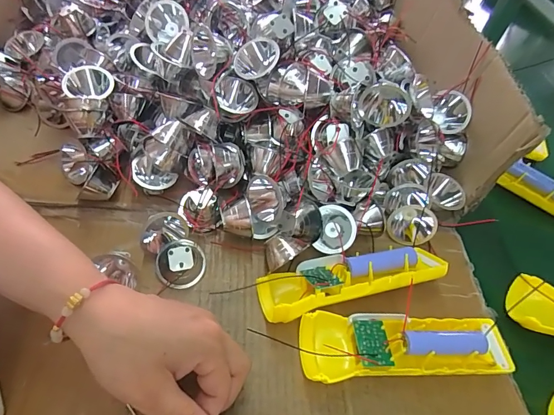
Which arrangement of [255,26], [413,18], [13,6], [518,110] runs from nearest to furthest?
[518,110]
[255,26]
[13,6]
[413,18]

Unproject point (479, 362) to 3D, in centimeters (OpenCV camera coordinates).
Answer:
(15.3, 11.8, 29.4)

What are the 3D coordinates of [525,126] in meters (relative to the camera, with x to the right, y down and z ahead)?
(0.198, -0.065, 0.312)

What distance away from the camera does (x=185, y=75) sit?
0.36m

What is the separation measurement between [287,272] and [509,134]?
0.22 metres

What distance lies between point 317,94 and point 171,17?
0.552 feet

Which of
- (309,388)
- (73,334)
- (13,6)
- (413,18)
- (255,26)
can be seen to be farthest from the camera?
(413,18)

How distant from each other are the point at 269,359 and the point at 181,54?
277 mm

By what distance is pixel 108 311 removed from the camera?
20.9 centimetres

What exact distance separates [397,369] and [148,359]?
7.01 inches

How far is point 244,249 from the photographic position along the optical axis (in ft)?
1.14

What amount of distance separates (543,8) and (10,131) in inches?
34.87

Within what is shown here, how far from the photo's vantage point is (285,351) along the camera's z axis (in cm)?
30.0

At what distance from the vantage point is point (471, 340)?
289mm

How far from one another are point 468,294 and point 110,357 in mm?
298

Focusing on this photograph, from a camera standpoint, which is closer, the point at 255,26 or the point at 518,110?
the point at 518,110

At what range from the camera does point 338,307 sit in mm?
307

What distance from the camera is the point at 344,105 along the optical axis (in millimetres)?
329

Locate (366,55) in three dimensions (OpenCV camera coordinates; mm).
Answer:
(84, -144, 357)

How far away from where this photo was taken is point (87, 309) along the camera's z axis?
0.674 ft

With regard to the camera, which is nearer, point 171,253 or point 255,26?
point 171,253

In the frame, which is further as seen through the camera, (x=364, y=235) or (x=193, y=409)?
(x=364, y=235)

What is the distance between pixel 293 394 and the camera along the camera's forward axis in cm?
28.0
